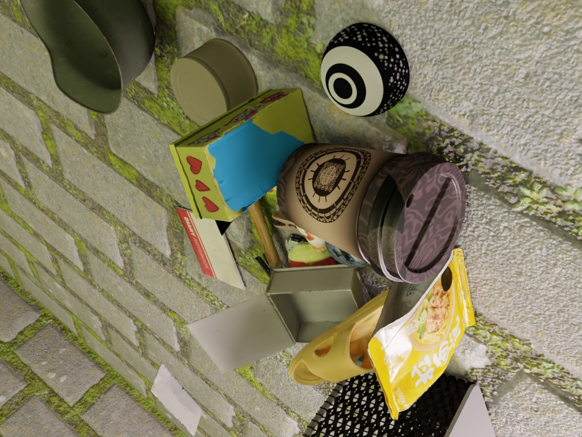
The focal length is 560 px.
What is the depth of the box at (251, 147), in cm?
81.8
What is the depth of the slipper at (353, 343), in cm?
110.4
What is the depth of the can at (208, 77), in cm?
90.6
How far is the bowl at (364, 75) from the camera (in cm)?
71.7
